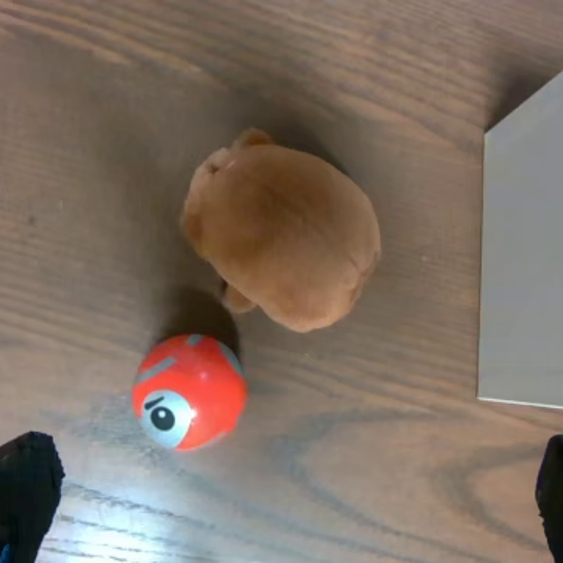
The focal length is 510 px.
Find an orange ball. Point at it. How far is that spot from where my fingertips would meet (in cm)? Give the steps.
Where the fingertips would meet: at (286, 462), depth ≈ 9.5 cm
Orange ball: at (188, 390), depth ≈ 24.0 cm
Forward = object depth − fingertip depth = 24.0 − 9.5 = 14.5 cm
Right of the fingertips ≈ -4.8 cm
Down from the fingertips ≈ 1.7 cm
Distance = √(forward² + right² + down²) = √(14.5² + (-4.8)² + 1.7²) = 15.4 cm
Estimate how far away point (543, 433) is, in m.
0.33
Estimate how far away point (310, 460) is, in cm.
30.3
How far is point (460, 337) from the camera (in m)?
0.33
